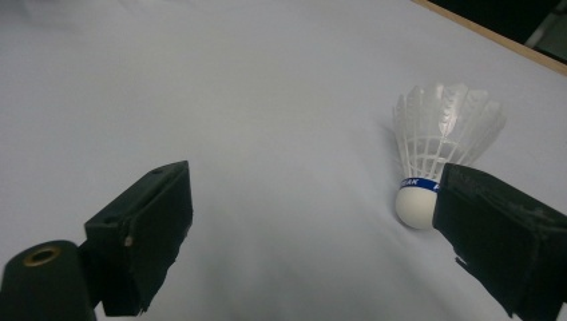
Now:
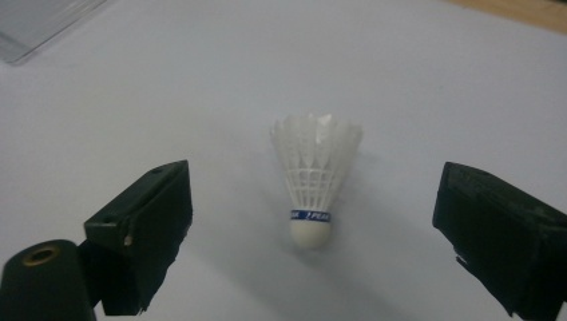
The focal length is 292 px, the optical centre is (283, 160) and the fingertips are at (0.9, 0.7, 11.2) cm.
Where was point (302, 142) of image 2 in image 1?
[424, 110]
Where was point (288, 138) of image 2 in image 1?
[410, 108]
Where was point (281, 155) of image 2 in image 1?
[401, 125]
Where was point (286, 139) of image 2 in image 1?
[408, 109]
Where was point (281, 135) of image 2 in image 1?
[403, 107]
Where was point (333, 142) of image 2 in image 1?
[461, 111]
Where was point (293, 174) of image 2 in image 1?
[411, 143]
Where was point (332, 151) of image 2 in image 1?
[459, 120]
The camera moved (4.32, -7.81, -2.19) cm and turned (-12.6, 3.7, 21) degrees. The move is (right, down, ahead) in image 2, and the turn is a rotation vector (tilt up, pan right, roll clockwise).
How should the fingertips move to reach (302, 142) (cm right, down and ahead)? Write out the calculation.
Match in image 1: (424, 110)
Lens distortion: small
With the camera's turn undone = (424, 110) rotated by (12.6, -3.7, -21) degrees = (372, -4)
Shift in y = -4 - 142 = -146 px
Pixels from centre = -4 - 160 = -164 px
Depth = (focal length · move down - pixels from centre · move ahead) / shift = (292 · (-7.81) - (-164) · (-2.19)) / (-146) = (-2280.52 - 359.16) / (-146) = -2639.68 / (-146) = 18.1 cm
Right of the camera = (x - centre x) · depth / focal length = (302 - 283) · 18.1 / 292 = 1.2 cm
Down from the camera = (y - centre y) · depth / focal length = (142 - 160) · 18.1 / 292 = -1.1 cm
Offset = (right, down, depth) - fingertips = (1.2, -1.1, 18.1) - (0.9, 0.7, 11.2) = (0.3, -1.8, 6.9) cm
If I closed now, would that point be between the fingertips? no
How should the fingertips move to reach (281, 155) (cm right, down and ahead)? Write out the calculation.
Match in image 1: (401, 125)
Lens distortion: small
With the camera's turn undone = (401, 125) rotated by (12.6, -3.7, -21) degrees = (354, 21)
Shift in y = 21 - 155 = -134 px
Pixels from centre = 21 - 160 = -139 px
Depth = (focal length · move down - pixels from centre · move ahead) / shift = (292 · (-7.81) - (-139) · (-2.19)) / (-134) = (-2280.52 - 304.41) / (-134) = -2584.93 / (-134) = 19.3 cm
Right of the camera = (x - centre x) · depth / focal length = (281 - 283) · 19.3 / 292 = -0.1 cm
Down from the camera = (y - centre y) · depth / focal length = (155 - 160) · 19.3 / 292 = -0.3 cm
Offset = (right, down, depth) - fingertips = (-0.1, -0.3, 19.3) - (0.9, 0.7, 11.2) = (-1.0, -1.0, 8.1) cm
If I closed now, would that point be between the fingertips? no
